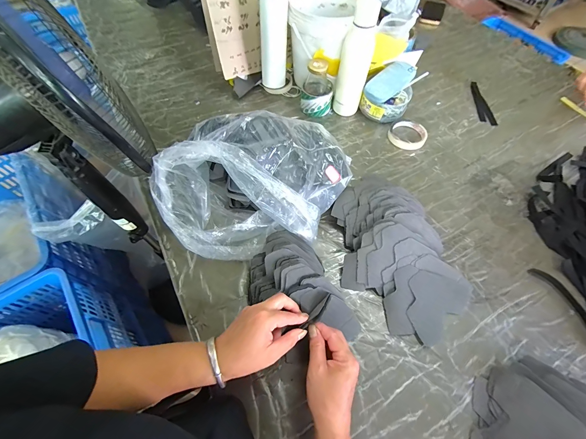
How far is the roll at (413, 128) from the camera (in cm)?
66.5
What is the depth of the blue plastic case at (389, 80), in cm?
65.7
